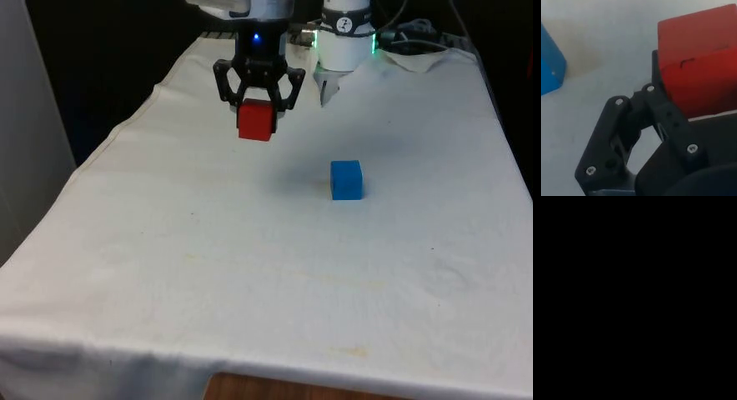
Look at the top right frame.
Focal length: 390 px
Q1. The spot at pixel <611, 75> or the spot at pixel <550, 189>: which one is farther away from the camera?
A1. the spot at pixel <550, 189>

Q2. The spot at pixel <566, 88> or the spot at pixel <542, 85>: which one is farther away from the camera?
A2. the spot at pixel <566, 88>

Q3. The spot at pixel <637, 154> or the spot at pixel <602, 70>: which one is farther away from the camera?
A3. the spot at pixel <637, 154>

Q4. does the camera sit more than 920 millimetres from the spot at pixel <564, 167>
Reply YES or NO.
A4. NO

